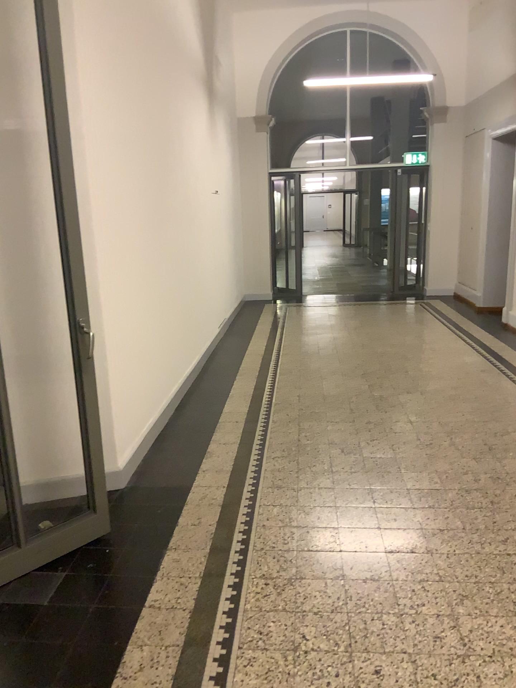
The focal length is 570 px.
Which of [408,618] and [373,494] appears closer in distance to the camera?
[408,618]

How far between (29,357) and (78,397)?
55 centimetres

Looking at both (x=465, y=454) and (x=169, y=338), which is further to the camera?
(x=169, y=338)

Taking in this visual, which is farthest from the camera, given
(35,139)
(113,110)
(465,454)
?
(465,454)

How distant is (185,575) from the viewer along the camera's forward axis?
243 cm

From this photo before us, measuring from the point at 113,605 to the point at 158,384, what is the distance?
216 cm

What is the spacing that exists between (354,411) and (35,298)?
2.46m

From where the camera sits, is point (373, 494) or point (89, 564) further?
point (373, 494)

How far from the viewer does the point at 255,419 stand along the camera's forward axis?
4.23m

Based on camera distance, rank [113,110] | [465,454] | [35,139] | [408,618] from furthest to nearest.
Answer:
[465,454] → [113,110] → [35,139] → [408,618]

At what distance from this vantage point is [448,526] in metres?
2.74

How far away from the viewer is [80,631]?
2.12 metres

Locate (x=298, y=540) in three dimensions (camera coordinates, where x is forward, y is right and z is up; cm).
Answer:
(267, 19, -95)

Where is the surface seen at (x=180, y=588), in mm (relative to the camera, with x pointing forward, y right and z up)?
(2346, -316, -1037)

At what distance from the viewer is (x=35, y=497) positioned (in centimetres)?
305

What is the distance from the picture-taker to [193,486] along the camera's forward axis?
3230mm

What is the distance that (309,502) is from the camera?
3.02 meters

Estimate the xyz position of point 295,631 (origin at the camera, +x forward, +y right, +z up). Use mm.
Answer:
(2094, 142, -1084)

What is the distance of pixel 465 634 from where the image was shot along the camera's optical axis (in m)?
2.06

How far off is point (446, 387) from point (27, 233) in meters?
3.50

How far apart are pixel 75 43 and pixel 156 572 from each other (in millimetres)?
2473

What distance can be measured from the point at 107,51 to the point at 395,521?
2968 mm

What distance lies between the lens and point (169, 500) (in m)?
3.08
